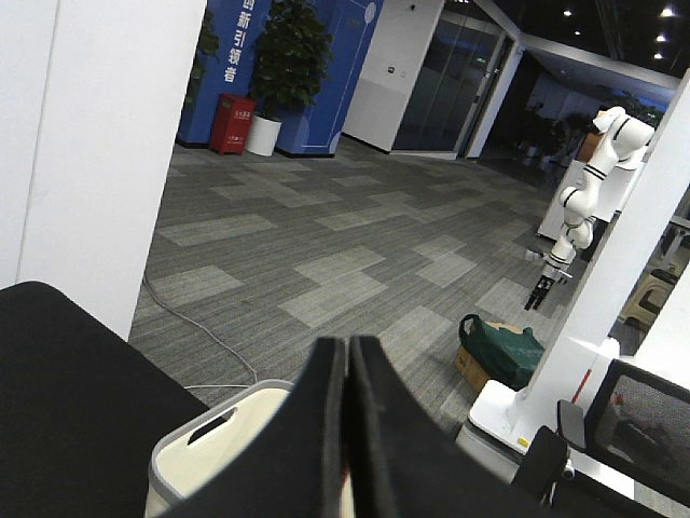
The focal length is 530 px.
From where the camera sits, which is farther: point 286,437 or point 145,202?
point 145,202

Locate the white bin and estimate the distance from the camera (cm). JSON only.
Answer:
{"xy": [204, 442], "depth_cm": 65.3}

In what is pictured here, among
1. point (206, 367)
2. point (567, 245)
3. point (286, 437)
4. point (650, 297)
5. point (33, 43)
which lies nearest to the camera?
point (286, 437)

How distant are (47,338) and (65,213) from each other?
311 millimetres

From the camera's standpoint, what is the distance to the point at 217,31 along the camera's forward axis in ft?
15.19

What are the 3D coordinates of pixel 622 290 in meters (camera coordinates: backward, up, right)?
(-1.663, -0.172, 0.867)

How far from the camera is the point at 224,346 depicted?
2.39m

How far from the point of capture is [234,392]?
2140 mm

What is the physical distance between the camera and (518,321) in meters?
3.57

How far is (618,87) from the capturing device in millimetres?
6535

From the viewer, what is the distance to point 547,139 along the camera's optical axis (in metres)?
7.05

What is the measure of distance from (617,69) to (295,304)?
5.54 m

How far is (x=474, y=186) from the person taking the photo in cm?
684.1

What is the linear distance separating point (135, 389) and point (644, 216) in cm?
146.1

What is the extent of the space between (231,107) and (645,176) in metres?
4.03

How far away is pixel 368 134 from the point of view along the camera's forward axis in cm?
728.0

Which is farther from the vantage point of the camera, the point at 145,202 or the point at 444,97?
the point at 444,97

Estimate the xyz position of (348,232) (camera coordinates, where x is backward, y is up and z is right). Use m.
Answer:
(-4.204, 0.022, 0.046)
